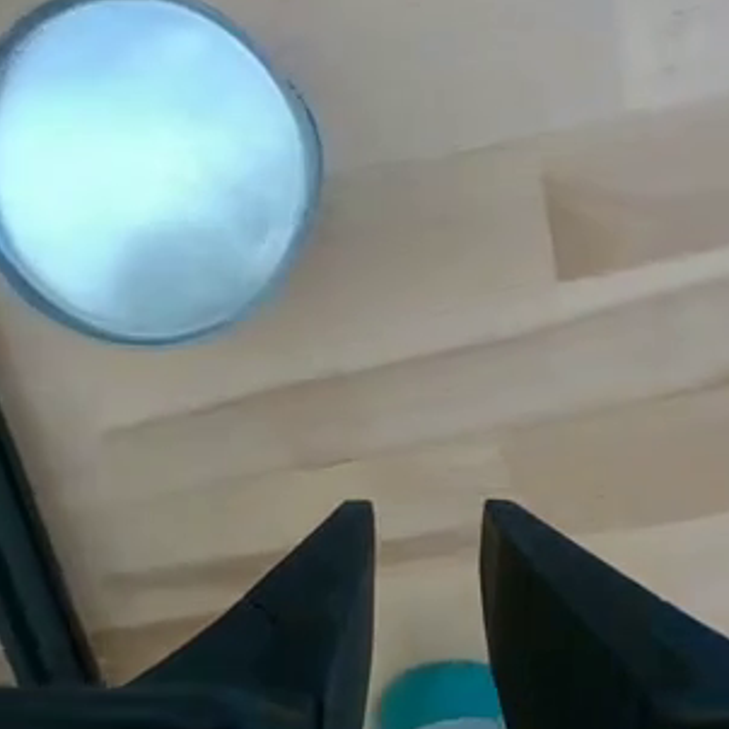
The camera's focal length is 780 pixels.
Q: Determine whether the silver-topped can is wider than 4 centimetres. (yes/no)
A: yes
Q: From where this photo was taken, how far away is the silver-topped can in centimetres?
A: 15.0 centimetres
